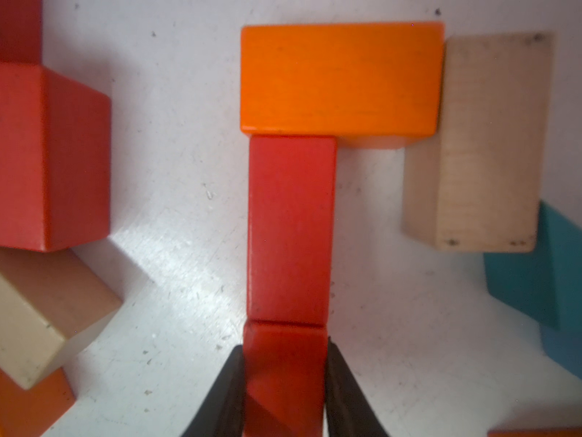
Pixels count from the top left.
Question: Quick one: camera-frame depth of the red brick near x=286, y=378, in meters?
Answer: 0.08 meters

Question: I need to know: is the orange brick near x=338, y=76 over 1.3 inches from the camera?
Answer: yes

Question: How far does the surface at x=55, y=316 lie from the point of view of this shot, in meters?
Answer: 0.09 meters

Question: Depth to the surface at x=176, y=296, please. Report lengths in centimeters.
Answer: 12 centimeters

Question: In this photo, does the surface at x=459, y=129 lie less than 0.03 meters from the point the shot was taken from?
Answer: no

